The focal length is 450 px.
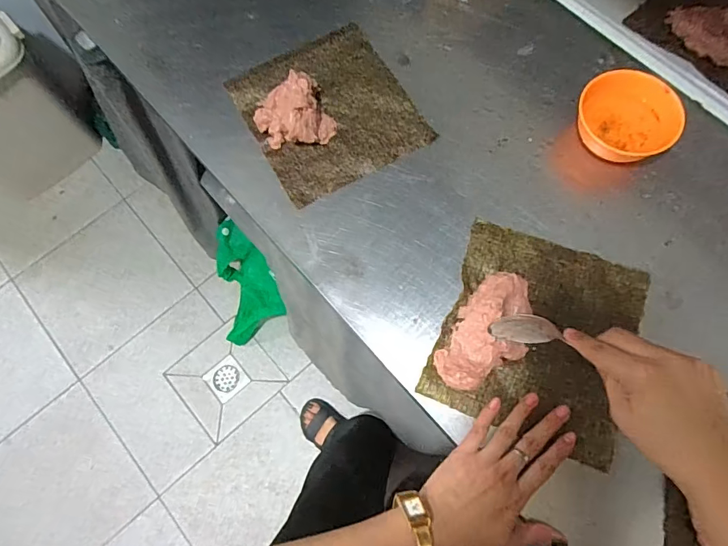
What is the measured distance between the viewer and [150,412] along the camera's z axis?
125.2cm

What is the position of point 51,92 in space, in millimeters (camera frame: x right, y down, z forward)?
(-865, -499, 1254)

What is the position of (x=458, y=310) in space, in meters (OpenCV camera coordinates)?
(0.096, 0.037, 0.458)

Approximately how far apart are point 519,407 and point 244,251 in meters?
0.89

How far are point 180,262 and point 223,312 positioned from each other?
0.21 meters

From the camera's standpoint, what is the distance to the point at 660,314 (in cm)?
45.7

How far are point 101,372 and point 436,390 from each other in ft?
3.83

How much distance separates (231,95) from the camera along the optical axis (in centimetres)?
54.3

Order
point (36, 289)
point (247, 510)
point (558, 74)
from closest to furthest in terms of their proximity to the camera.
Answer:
point (558, 74), point (247, 510), point (36, 289)

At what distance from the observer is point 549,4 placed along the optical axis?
0.59 meters

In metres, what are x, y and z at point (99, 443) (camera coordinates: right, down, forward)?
(-0.718, 0.461, 1.229)

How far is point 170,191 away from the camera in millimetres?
1032

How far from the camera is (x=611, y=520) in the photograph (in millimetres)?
503

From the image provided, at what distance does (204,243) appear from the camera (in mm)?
1162

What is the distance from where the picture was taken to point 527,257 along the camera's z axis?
480 millimetres

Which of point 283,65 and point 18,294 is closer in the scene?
point 283,65

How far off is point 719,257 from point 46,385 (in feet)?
4.91

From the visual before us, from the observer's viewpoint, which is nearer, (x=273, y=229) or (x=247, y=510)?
(x=273, y=229)

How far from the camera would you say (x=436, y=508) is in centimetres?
37.7

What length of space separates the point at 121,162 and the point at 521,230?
4.569 ft

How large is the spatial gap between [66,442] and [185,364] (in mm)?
362

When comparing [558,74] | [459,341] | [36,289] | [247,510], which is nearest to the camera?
[459,341]

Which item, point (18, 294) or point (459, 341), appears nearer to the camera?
point (459, 341)
